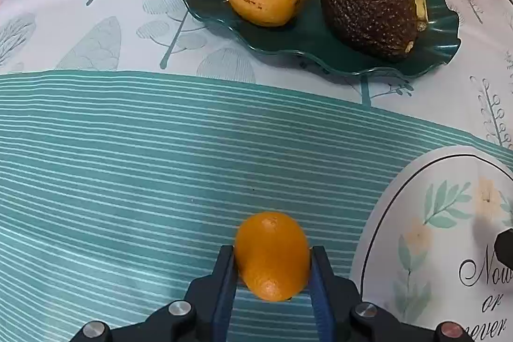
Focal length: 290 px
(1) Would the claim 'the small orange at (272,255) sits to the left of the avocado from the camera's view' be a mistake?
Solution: No
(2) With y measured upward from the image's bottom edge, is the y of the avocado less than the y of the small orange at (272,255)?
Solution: No
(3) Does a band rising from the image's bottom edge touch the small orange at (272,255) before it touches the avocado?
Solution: Yes
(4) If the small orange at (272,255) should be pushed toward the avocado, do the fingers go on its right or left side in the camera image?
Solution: Left
